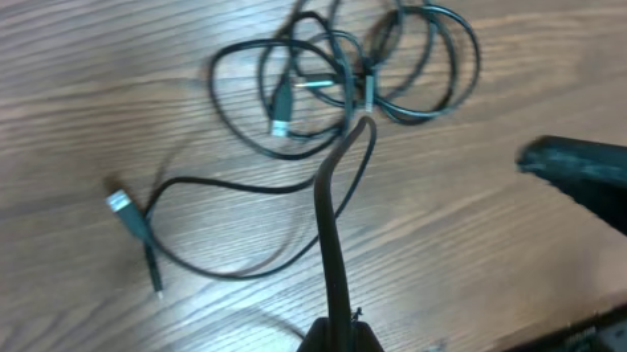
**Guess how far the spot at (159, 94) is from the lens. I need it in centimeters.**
32.7 centimeters, roughly.

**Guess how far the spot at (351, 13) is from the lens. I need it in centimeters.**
Estimated at 34.7 centimeters.

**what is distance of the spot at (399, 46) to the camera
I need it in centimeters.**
Roughly 36.3 centimeters from the viewpoint.

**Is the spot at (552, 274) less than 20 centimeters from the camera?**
no

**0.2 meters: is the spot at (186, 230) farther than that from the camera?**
yes

